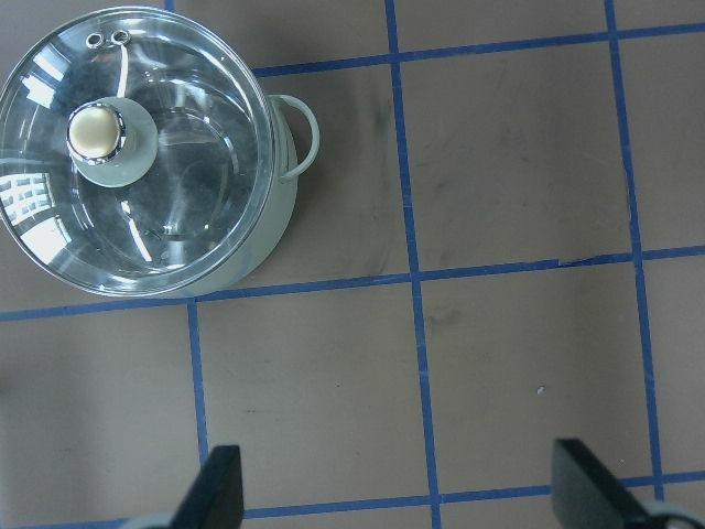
Would you say point 247,58 is behind point 58,88, depth-wise, from the camera's view?
=> yes
How far into the scene is point 67,182, counting from the camera? No need to be exact. Use a full sentence.
=> The distance between the camera and point 67,182 comes out to 46cm.
How much more depth does point 500,241 have than point 34,112? No need to be exact. Use a full sentence.
=> The offset in depth of point 500,241 relative to point 34,112 is 10cm.
